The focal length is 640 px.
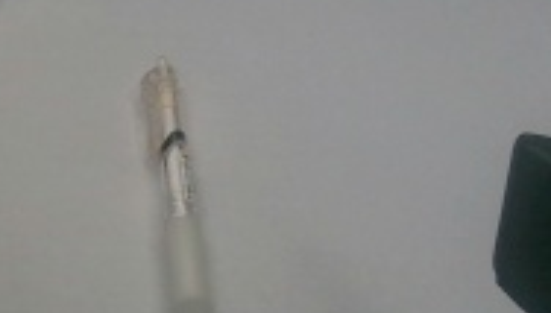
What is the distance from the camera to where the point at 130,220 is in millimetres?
212

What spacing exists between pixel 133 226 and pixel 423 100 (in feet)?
0.488

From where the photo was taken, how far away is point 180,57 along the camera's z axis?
29.0 cm

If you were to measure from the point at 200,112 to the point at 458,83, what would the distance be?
0.125m

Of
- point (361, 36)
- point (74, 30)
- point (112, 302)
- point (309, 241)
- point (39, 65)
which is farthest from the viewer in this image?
point (361, 36)

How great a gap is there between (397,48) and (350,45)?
0.075 feet

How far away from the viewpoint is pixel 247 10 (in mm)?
332

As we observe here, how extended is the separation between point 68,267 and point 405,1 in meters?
0.252

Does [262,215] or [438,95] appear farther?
[438,95]

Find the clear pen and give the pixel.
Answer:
[177,194]

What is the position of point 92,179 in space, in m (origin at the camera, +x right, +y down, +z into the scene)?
(-0.066, 0.009, 0.223)

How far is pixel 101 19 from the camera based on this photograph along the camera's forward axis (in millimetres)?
303

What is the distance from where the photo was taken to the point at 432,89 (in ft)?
0.999

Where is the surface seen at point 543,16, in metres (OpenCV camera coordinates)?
(0.143, -0.078, 0.377)

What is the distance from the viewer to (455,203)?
0.820 ft

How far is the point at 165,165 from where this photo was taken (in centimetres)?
23.0

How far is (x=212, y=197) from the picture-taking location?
228 millimetres

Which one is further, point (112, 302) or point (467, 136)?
point (467, 136)
